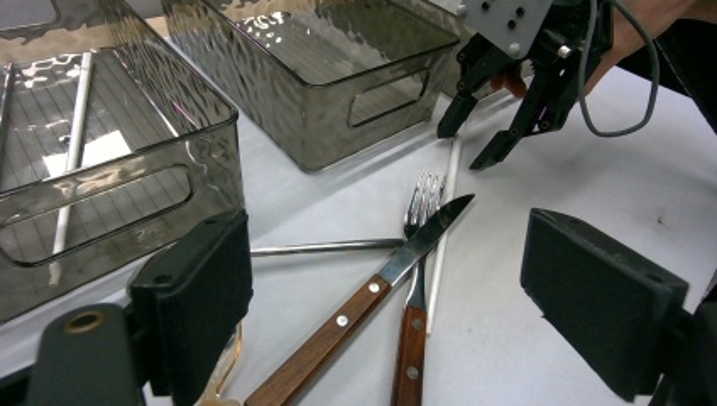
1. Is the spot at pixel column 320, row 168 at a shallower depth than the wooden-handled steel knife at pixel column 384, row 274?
No.
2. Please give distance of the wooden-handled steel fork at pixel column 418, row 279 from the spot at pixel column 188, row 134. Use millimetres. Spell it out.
One hundred fifty-four millimetres.
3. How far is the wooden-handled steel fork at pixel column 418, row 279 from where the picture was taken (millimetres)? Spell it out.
Two hundred twenty-seven millimetres.
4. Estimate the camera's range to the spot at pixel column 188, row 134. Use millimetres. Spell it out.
One hundred eighty-three millimetres.
